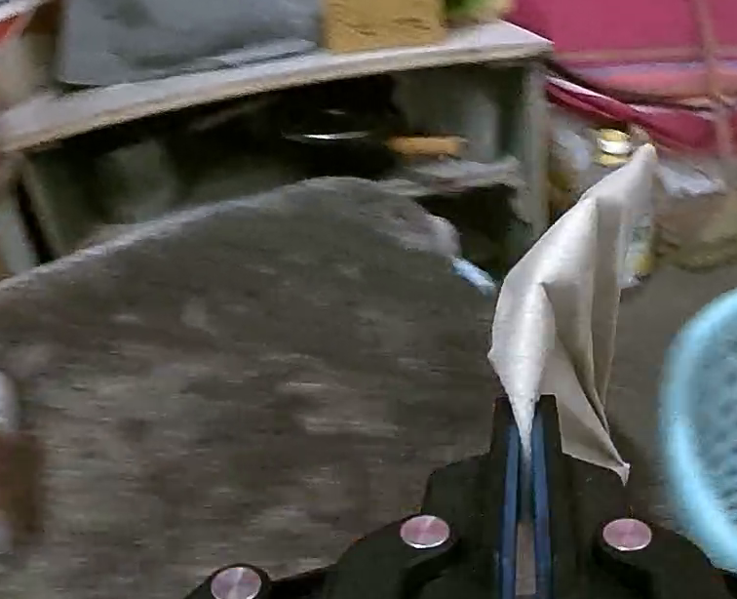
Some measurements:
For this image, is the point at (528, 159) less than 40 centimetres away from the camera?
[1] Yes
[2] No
2

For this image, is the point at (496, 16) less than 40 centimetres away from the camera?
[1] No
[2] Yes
1

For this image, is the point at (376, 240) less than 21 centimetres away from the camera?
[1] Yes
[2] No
2

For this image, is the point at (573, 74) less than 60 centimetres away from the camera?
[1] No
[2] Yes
1

